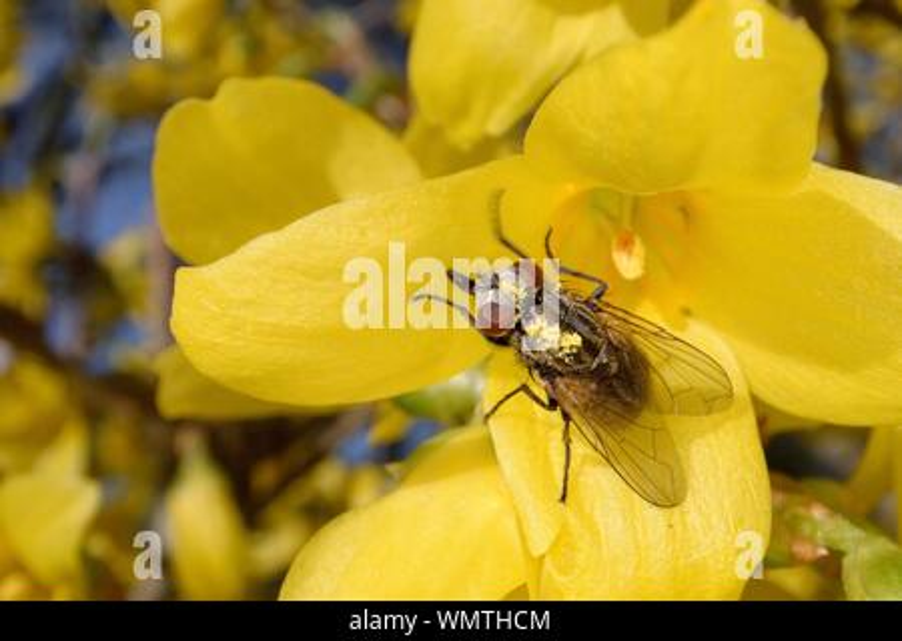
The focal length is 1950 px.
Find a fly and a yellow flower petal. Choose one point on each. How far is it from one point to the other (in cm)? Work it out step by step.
Fly: at (598, 367), depth ≈ 5.6 cm
Yellow flower petal: at (309, 297), depth ≈ 5.1 cm
Difference across the image ≈ 0.8 cm
Depth difference = 5.6 − 5.1 = 0.5 cm
Distance = √(difference across the image² + depth difference²) = √(0.8² + 0.5²) = 0.9 cm
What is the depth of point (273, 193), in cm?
5.9
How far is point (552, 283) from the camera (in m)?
0.058
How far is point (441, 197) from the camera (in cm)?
5.2
